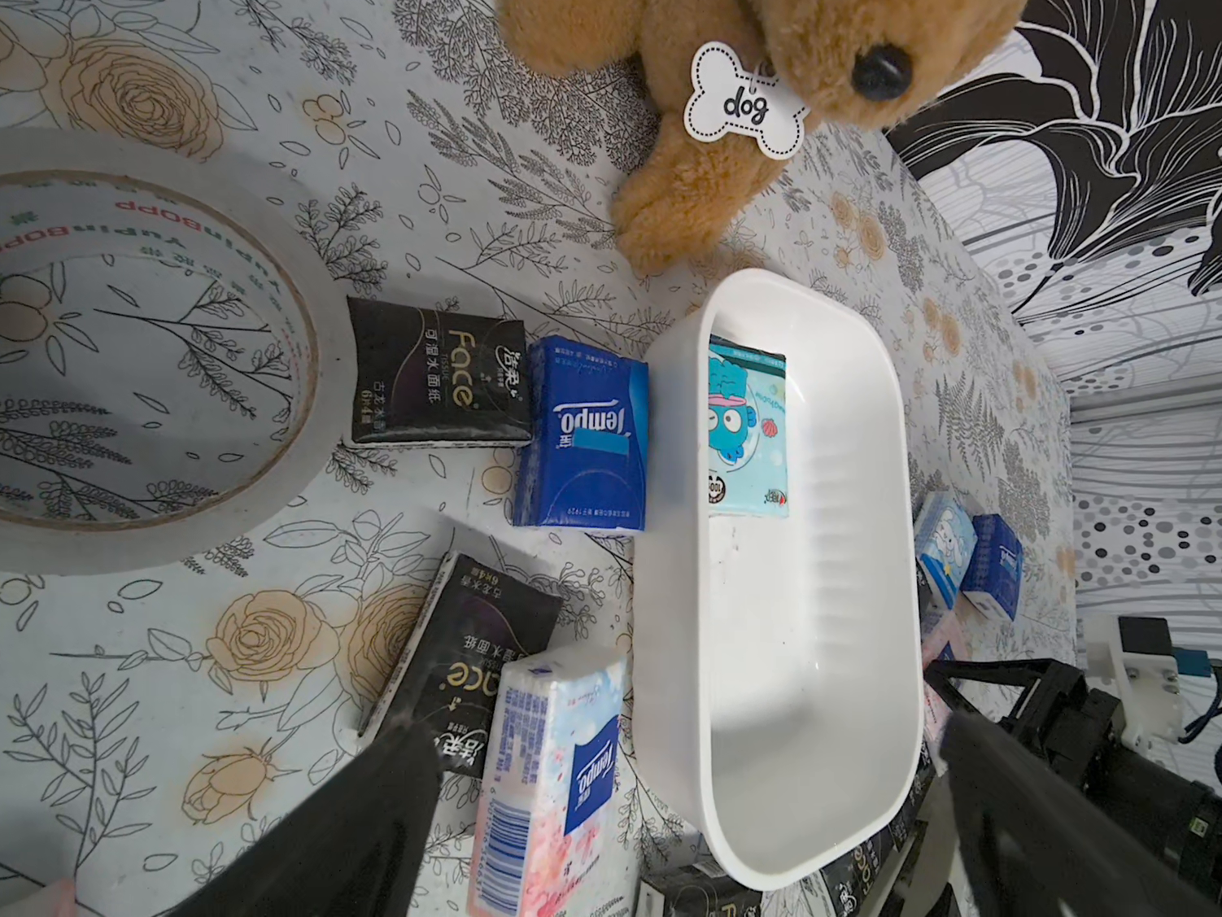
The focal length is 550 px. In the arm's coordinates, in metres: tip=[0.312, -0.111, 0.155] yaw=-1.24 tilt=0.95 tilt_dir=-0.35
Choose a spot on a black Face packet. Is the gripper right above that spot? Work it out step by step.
Black Face packet: at (444, 379)
Spot straight below the gripper: (439, 655)
Error right in the image ≈ -0.007 m
Error up in the image ≈ 0.089 m
Image right, in the arm's axes = (cos(yaw), sin(yaw)) = (cos(-1.24), sin(-1.24)) = (0.325, -0.946)
Image up, in the arm's axes = (-sin(yaw), cos(yaw)) = (0.946, 0.325)
Move = error right * image right + error up * image up = -0.007 * (0.325, -0.946) + 0.089 * (0.946, 0.325) = (0.082, 0.036) m
Target = tip + move = (0.312, -0.111) + (0.082, 0.036) = (0.394, -0.075) m
Distance to move = sqrt(0.082^2 + 0.036^2) = 0.090 m
Lined up (within 0.02 m)? 0.090 >= 0.02, so no
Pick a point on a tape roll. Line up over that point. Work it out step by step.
Tape roll: at (124, 359)
Spot straight below the gripper: (439, 655)
Error right in the image ≈ -0.090 m
Error up in the image ≈ 0.085 m
Image right, in the arm's axes = (cos(yaw), sin(yaw)) = (cos(-1.24), sin(-1.24)) = (0.325, -0.946)
Image up, in the arm's axes = (-sin(yaw), cos(yaw)) = (0.946, 0.325)
Move = error right * image right + error up * image up = -0.090 * (0.325, -0.946) + 0.085 * (0.946, 0.325) = (0.051, 0.113) m
Target = tip + move = (0.312, -0.111) + (0.051, 0.113) = (0.363, 0.002) m
Distance to move = sqrt(0.051^2 + 0.113^2) = 0.124 m
Already lined up (within 0.02 m)? 0.124 >= 0.02, so no
